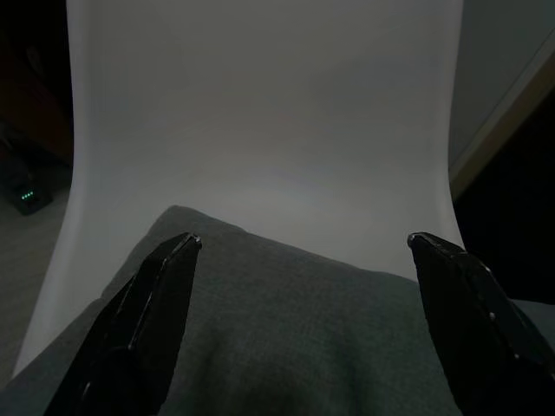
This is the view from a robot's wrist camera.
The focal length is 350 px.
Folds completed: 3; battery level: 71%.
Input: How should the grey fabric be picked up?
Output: Pinch a raised fold gently.
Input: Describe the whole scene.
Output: In low light, a piece of dark grey cloth lies over the lower part of a smooth white surface with curved sides. Two black gripper fingers frame the cloth from the lower left and right. At the far left, a dark device with small green lights sits beyond the white surface.
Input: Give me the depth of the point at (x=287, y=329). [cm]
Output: 25.7 cm, roughly.
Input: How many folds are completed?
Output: 3 folds
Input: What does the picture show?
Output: A dim view of grey fabric lying on a smooth, curved white surface, with two dark gripper fingers reaching in from the bottom.
